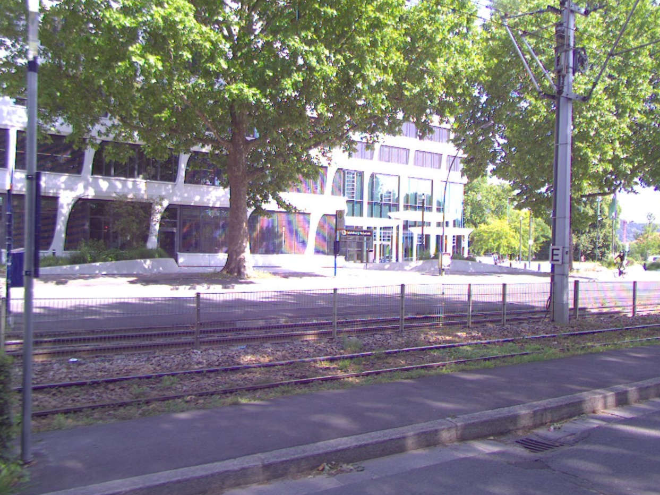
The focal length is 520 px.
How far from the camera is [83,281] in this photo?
63.0 ft

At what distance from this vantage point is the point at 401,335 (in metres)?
9.17

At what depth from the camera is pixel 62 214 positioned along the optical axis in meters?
30.2

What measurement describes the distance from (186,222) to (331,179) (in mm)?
11947

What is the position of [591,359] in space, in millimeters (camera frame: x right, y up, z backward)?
(3596, -1485, -7423)

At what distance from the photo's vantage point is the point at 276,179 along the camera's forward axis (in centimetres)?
2640

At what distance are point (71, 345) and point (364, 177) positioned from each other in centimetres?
5954

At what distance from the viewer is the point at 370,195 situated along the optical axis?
217 ft

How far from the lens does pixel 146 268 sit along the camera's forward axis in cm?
2573

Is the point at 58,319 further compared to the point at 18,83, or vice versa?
the point at 58,319

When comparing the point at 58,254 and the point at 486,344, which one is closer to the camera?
the point at 486,344

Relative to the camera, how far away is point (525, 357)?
7.44 meters

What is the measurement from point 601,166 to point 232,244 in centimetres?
2399

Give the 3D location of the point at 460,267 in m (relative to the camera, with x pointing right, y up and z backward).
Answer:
(8.58, -1.31, -35.20)

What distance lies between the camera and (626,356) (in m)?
7.62

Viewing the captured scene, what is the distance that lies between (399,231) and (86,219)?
44.6 meters

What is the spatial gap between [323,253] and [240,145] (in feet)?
56.6

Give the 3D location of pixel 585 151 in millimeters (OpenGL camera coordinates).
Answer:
(13491, 4875, -28525)

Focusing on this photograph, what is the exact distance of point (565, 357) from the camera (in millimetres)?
7439

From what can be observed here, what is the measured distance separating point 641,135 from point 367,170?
1388 inches

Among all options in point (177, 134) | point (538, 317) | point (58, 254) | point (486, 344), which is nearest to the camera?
point (486, 344)

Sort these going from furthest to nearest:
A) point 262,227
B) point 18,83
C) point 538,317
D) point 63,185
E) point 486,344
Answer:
point 262,227 → point 63,185 → point 538,317 → point 486,344 → point 18,83

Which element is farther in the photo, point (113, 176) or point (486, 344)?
point (113, 176)
